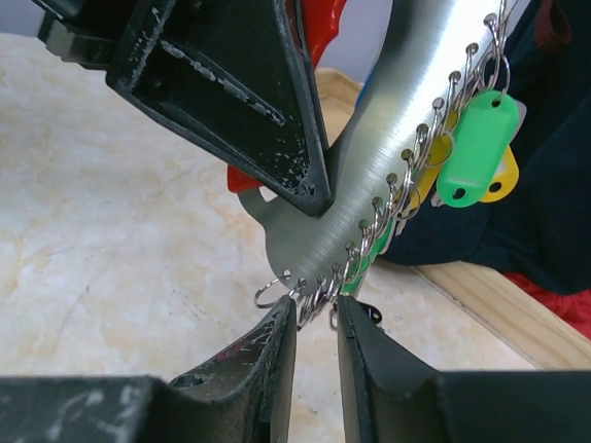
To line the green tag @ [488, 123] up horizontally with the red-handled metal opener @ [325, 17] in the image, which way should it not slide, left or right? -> Right.
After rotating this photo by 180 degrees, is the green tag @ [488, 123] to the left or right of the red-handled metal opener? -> Left.
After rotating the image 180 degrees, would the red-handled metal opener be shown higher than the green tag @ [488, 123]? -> No.
